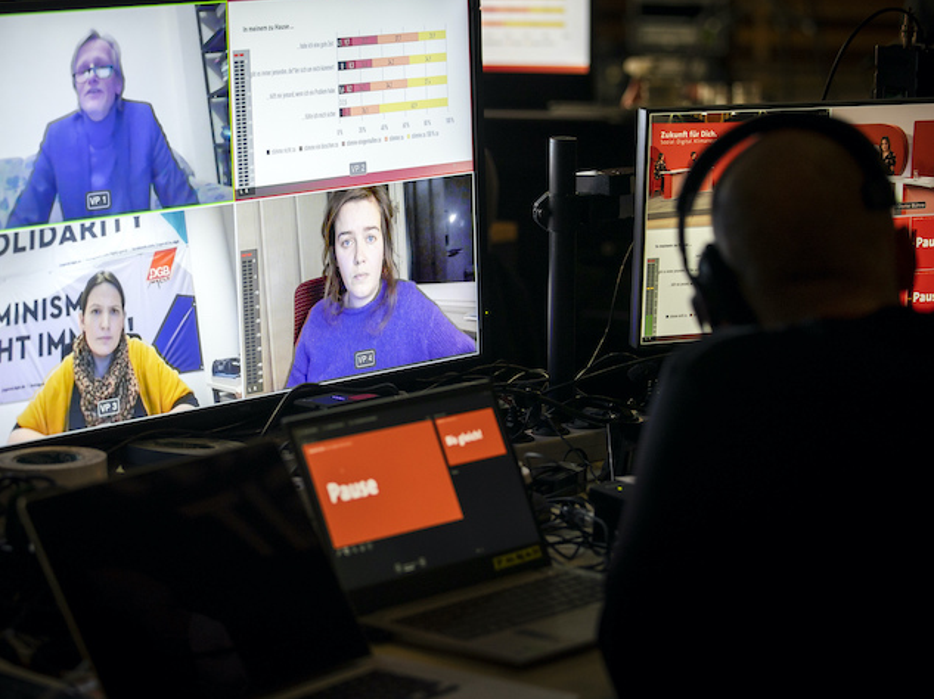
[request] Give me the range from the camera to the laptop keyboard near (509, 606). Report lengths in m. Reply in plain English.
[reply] I'd say 1.58 m.
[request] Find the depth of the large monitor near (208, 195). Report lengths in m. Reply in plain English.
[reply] The large monitor near (208, 195) sits about 1.78 m away.
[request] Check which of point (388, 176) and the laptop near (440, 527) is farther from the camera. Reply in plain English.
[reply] That's point (388, 176).
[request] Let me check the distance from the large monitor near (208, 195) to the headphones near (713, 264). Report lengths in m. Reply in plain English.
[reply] roughly 0.56 m
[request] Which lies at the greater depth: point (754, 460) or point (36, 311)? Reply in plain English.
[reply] It's point (36, 311).
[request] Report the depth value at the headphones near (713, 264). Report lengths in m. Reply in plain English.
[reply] It's 1.51 m away.
